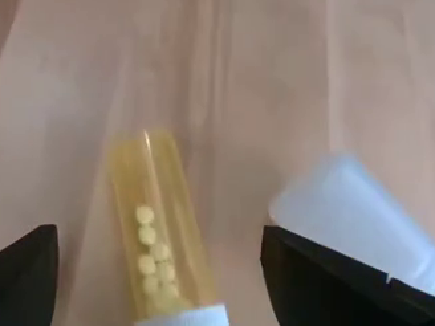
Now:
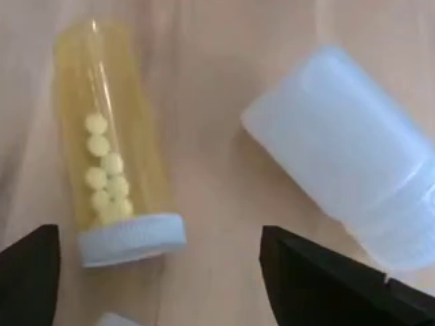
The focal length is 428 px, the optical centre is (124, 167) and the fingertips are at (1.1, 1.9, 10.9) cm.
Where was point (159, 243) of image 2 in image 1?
out of view
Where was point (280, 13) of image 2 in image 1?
[298, 110]
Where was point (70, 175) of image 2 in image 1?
[126, 263]
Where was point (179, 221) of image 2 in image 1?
[223, 311]
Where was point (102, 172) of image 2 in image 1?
[151, 259]
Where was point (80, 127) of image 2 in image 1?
[132, 219]
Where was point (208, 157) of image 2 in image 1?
[241, 243]
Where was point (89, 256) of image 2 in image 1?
out of view
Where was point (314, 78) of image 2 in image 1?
[332, 185]
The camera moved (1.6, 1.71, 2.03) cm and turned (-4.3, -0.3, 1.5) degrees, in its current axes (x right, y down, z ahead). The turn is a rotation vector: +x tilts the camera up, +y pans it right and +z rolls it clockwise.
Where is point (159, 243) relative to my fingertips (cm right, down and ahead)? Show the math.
Match in image 1: out of view, so can't triangulate
Depth ≈ 9.7 cm
Right of the camera = (x - centre x) * depth / focal length = (159 - 124) * 9.7 / 428 = 0.8 cm
Down from the camera = (y - centre y) * depth / focal length = (243 - 167) * 9.7 / 428 = 1.7 cm
Offset = (right, down, depth) - fingertips = (0.8, 1.7, 9.7) - (1.1, 1.9, 10.9) = (-0.3, -0.2, -1.2) cm
Between the fingers? yes
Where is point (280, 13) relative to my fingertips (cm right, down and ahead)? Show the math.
Match in image 1: (298, 110)
Lens distortion: small
Corrected for the turn = (298, 110) rotated by (4.3, 0.3, -1.5) degrees = (301, 72)
Parallax in y = 72 - 13 = 59 px
Pixels from centre = 72 - 167 = -95 px
Depth = (focal length * move down - pixels from centre * move ahead) / parallax = (428 * 1.71 - (-95) * 2.03) / 59 = (731.88 - (-192.85)) / 59 = 924.73 / 59 = 15.7 cm
Right of the camera = (x - centre x) * depth / focal length = (280 - 124) * 15.7 / 428 = 5.7 cm
Down from the camera = (y - centre y) * depth / focal length = (13 - 167) * 15.7 / 428 = -5.6 cm
Offset = (right, down, depth) - fingertips = (5.7, -5.6, 15.7) - (1.1, 1.9, 10.9) = (4.6, -7.5, 4.8) cm
Between the fingers? no
